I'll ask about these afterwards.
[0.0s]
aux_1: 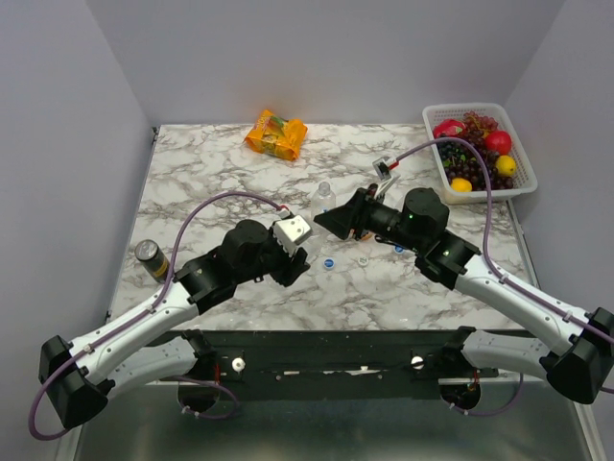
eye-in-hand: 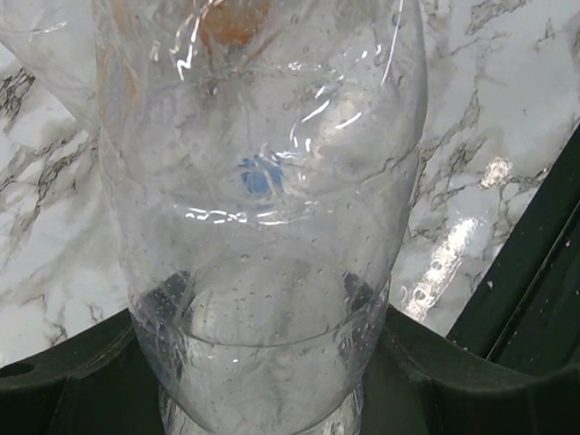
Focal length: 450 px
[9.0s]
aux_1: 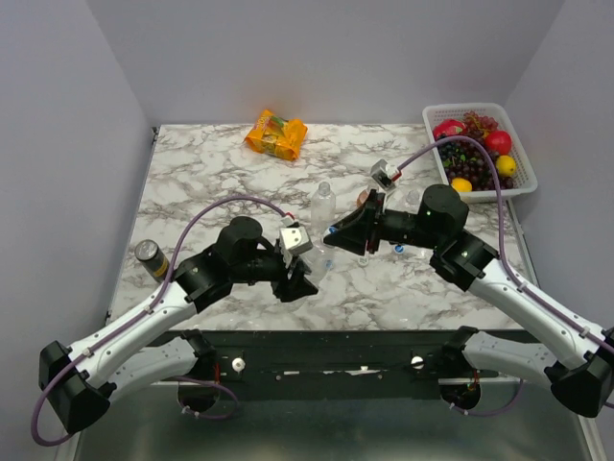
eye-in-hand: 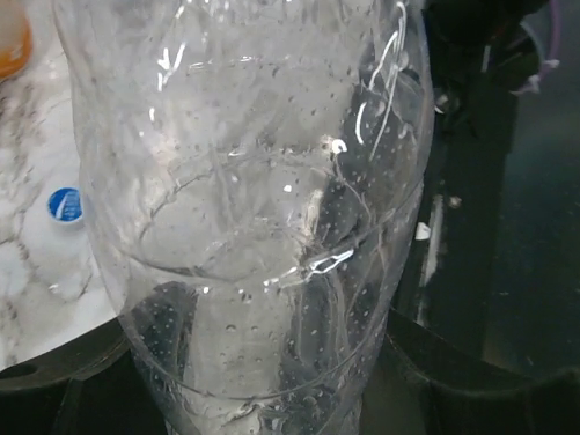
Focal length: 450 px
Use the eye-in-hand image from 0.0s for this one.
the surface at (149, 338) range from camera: 4.1in
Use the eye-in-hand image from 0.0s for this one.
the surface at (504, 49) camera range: 14.9in
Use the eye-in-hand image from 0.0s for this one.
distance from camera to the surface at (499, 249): 13.3in
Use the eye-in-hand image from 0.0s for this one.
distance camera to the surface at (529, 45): 14.9in
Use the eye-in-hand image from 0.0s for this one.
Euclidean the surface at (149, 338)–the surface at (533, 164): 13.5in
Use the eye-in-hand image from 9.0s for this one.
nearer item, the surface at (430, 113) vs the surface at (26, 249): the surface at (26, 249)
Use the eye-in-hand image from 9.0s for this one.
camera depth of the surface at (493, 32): 16.5in
